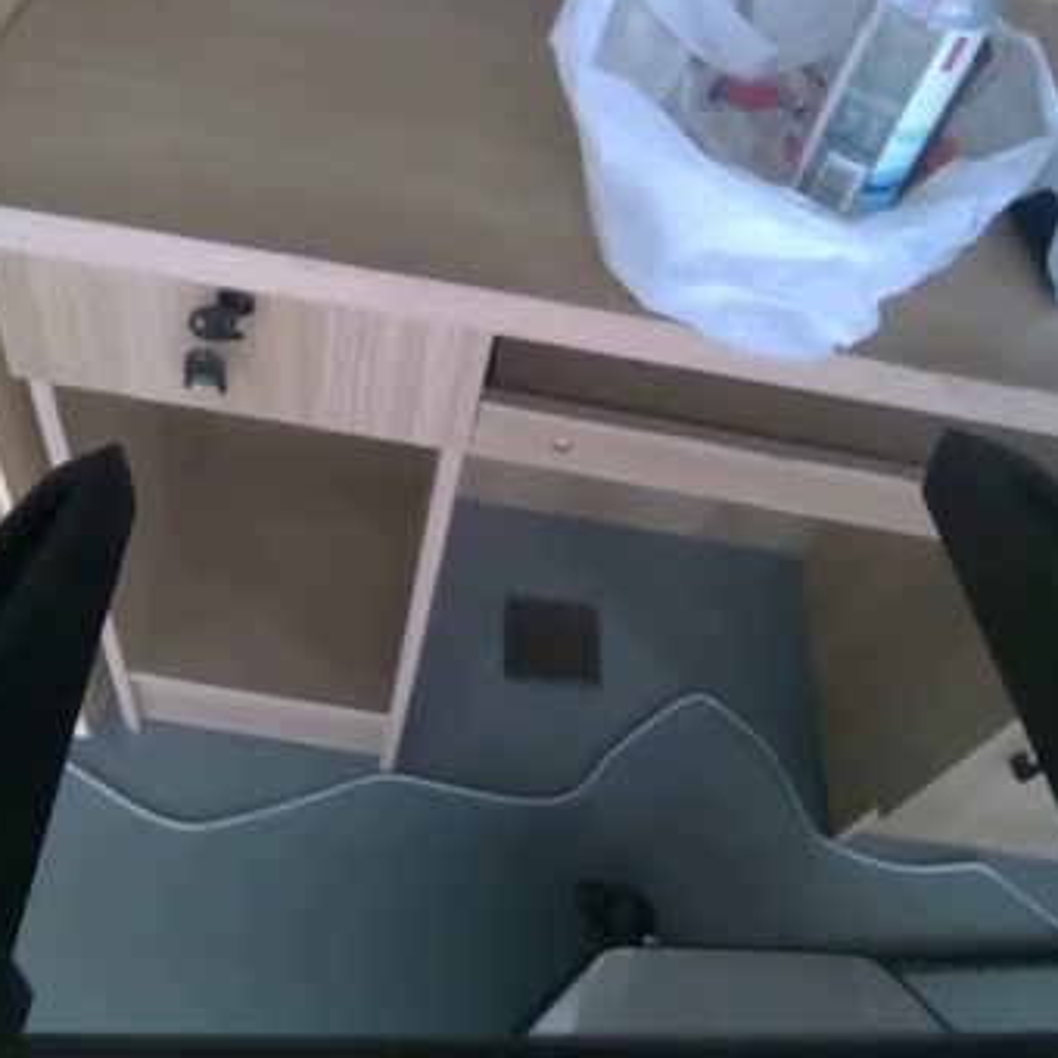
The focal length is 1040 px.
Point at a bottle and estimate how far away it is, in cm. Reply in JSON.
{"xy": [916, 48], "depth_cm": 48.6}
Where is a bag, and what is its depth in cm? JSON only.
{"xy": [735, 259], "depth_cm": 52.1}
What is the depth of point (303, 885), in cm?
102.7
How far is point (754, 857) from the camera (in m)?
1.107
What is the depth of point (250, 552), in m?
1.092
